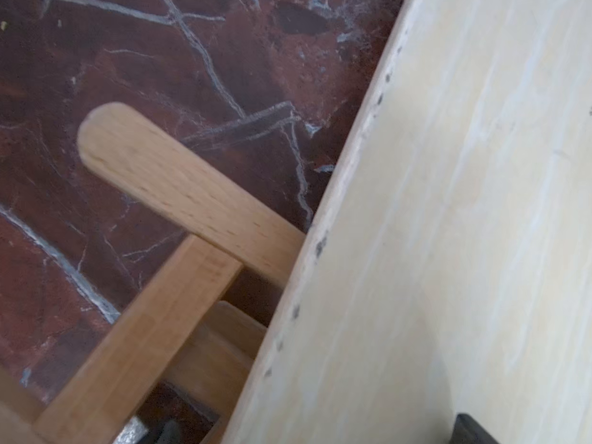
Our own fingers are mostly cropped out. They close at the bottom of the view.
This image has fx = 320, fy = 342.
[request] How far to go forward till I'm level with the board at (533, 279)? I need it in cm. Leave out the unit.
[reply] 3.2
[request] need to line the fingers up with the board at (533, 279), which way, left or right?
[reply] right
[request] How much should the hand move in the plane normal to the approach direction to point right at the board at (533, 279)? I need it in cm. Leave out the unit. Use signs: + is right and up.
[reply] [7.5, 2.9]
